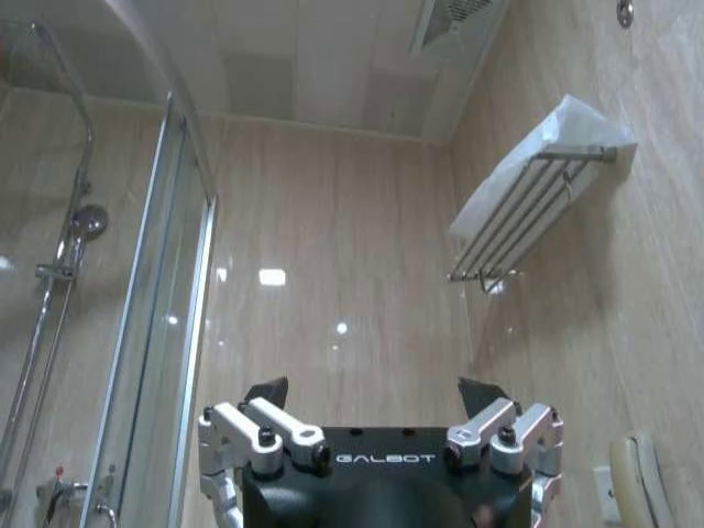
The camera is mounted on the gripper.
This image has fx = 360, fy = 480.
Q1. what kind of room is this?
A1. a bathroom

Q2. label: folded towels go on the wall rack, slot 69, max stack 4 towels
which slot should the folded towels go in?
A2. the folded towels should go in slot 69.

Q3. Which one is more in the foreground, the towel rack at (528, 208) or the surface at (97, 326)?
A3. The towel rack at (528, 208)

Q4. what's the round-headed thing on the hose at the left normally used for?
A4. spraying water for showering

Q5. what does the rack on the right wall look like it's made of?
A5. it seems to be made of shiny metal bars.

